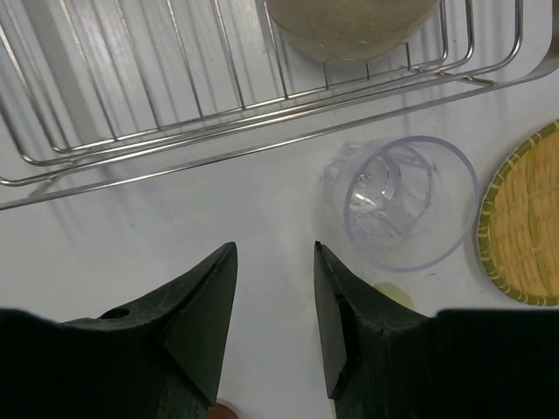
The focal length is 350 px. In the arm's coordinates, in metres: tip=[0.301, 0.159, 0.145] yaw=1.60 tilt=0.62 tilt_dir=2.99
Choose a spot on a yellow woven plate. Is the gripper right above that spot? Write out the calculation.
Yellow woven plate: at (519, 218)
Going straight down, the gripper lands at: (260, 187)
Error right in the picture ≈ 0.230 m
Error up in the picture ≈ -0.033 m
Picture right, in the arm's axes = (cos(yaw), sin(yaw)) = (cos(1.60), sin(1.60)) = (-0.029, 1.000)
Picture up, in the arm's axes = (-sin(yaw), cos(yaw)) = (-1.000, -0.029)
Move = error right · picture right + error up · picture up = 0.230 · (-0.029, 1.000) + (-0.033) · (-1.000, -0.029) = (0.026, 0.231) m
Target = tip + move = (0.301, 0.159) + (0.026, 0.231) = (0.327, 0.390) m
Distance to move = √(0.026² + 0.231²) = 0.232 m
Lined up (within 0.02 m)? 0.232 ≥ 0.02, so no
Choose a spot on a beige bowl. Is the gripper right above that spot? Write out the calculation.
Beige bowl: at (333, 30)
Going straight down, the gripper lands at: (260, 187)
Error right in the picture ≈ 0.041 m
Error up in the picture ≈ 0.103 m
Picture right, in the arm's axes = (cos(yaw), sin(yaw)) = (cos(1.60), sin(1.60)) = (-0.029, 1.000)
Picture up, in the arm's axes = (-sin(yaw), cos(yaw)) = (-1.000, -0.029)
Move = error right · picture right + error up · picture up = 0.041 · (-0.029, 1.000) + 0.103 · (-1.000, -0.029) = (-0.104, 0.038) m
Target = tip + move = (0.301, 0.159) + (-0.104, 0.038) = (0.197, 0.197) m
Distance to move = √((-0.104)² + 0.038²) = 0.111 m
Lined up (within 0.02 m)? 0.111 ≥ 0.02, so no
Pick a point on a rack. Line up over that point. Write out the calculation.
Rack: at (111, 83)
Going straight down, the gripper lands at: (260, 187)
Error right in the picture ≈ -0.105 m
Error up in the picture ≈ 0.080 m
Picture right, in the arm's axes = (cos(yaw), sin(yaw)) = (cos(1.60), sin(1.60)) = (-0.029, 1.000)
Picture up, in the arm's axes = (-sin(yaw), cos(yaw)) = (-1.000, -0.029)
Move = error right · picture right + error up · picture up = -0.105 · (-0.029, 1.000) + 0.080 · (-1.000, -0.029) = (-0.077, -0.107) m
Target = tip + move = (0.301, 0.159) + (-0.077, -0.107) = (0.224, 0.052) m
Distance to move = √((-0.077)² + (-0.107)²) = 0.132 m
Lined up before moving (within 0.02 m)? 0.132 ≥ 0.02, so no
